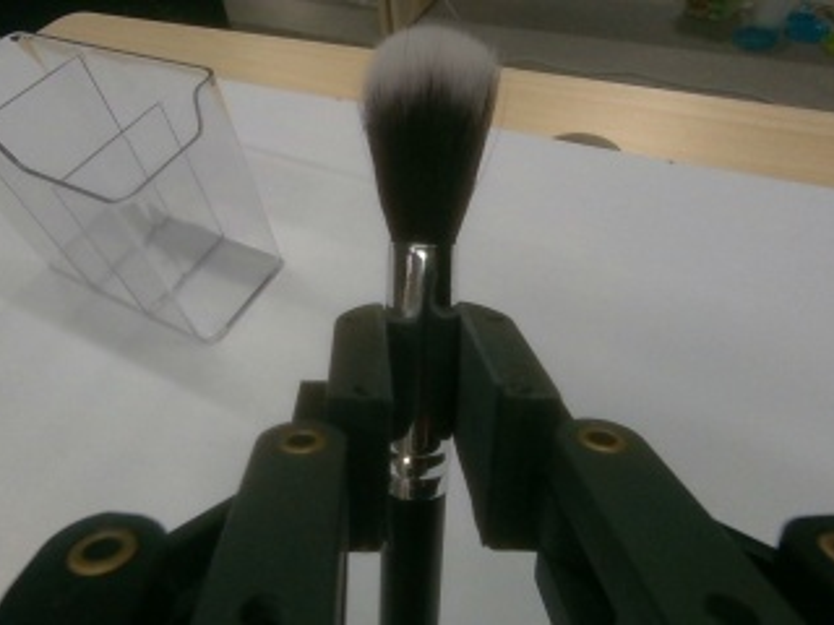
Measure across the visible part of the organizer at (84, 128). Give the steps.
Real size ~ 16.0 cm
Edges: (11, 36), (248, 302)
Size in pixels = sqrt((248 - 11)**2 + (302 - 36)**2) = 356 px
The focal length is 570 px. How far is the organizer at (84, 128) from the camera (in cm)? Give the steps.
Distance = focal length * real size / size in pixels = 570 * 16.0 / 356 = 25.6 cm
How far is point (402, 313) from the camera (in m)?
0.08
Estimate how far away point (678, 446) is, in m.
0.20
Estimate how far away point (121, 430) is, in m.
0.24
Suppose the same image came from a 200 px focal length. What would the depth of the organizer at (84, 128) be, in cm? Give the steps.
Distance = focal length * real size / size in pixels = 200 * 16.0 / 356 = 9.0 cm
